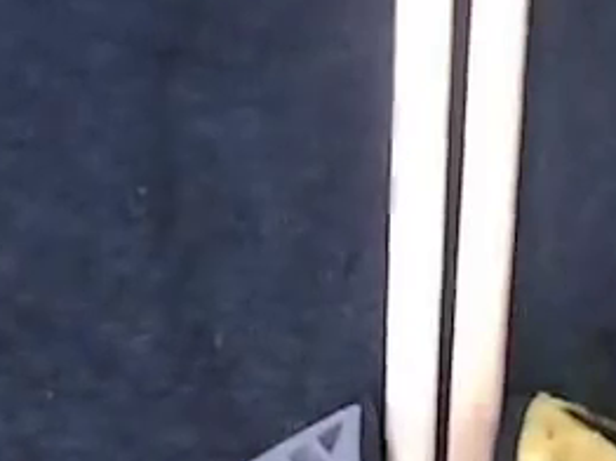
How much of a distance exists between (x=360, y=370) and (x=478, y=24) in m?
0.05

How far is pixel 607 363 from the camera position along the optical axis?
134mm

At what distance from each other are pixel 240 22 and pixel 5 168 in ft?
0.12

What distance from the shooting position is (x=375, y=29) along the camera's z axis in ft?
0.44

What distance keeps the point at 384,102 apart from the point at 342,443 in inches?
1.68

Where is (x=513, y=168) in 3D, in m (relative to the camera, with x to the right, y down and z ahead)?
(0.026, -0.008, 0.132)

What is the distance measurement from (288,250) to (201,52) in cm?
2.8

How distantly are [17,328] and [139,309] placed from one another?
18 mm

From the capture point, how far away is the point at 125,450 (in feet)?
0.51

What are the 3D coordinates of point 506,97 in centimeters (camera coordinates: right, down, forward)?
(2.4, -1.6, 13.0)

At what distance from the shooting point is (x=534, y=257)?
0.13 meters

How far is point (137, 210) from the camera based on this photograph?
0.476 ft

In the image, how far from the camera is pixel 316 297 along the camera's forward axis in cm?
14.3

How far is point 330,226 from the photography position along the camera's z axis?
5.54 inches

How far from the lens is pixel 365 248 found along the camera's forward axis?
0.14 meters

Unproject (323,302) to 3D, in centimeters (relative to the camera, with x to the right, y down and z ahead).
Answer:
(0.2, 1.0, 14.3)

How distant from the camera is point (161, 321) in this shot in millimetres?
149
